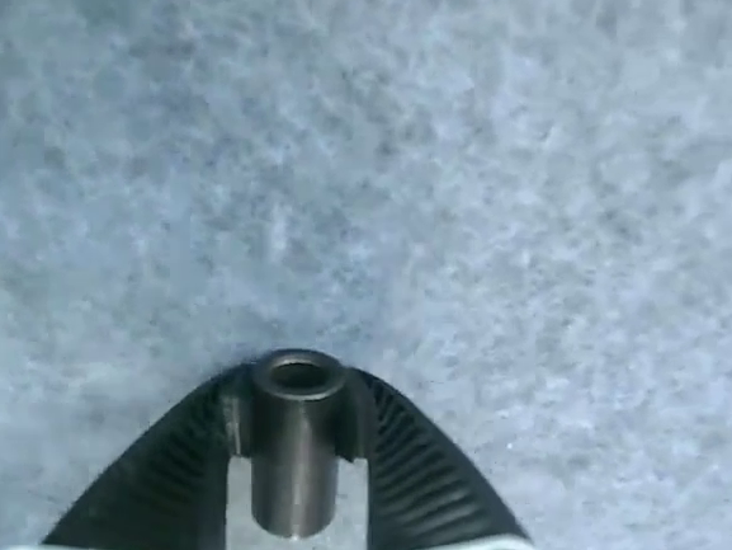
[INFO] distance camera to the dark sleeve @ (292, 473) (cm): 11.0
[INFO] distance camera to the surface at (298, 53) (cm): 9.9
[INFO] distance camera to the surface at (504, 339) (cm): 12.0
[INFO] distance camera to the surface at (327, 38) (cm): 9.8
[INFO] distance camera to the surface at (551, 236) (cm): 11.1
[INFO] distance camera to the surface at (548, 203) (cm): 10.9
